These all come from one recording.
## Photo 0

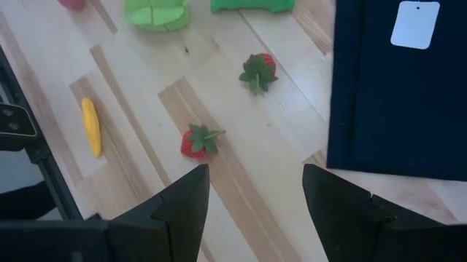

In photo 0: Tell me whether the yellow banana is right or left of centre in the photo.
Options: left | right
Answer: left
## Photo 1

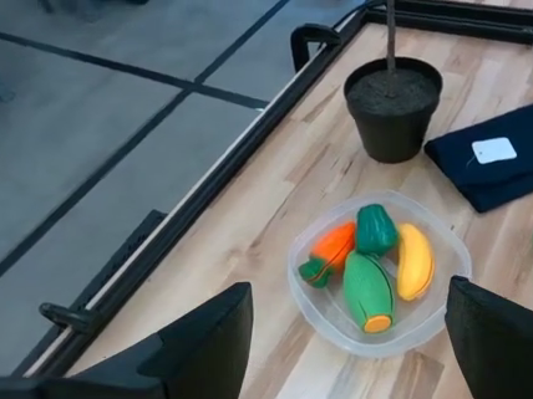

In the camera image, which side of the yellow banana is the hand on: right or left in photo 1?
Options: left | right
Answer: left
